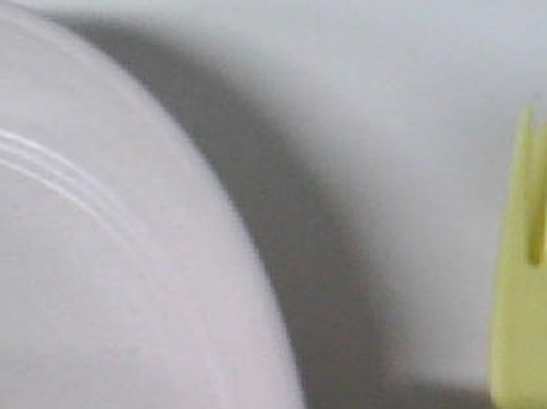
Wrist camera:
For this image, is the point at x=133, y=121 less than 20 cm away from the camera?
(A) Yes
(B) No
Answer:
A
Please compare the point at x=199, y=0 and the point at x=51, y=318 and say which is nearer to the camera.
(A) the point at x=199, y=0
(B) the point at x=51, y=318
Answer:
B
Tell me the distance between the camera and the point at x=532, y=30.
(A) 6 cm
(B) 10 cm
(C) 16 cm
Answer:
C
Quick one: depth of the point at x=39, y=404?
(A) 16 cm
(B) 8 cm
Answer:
A
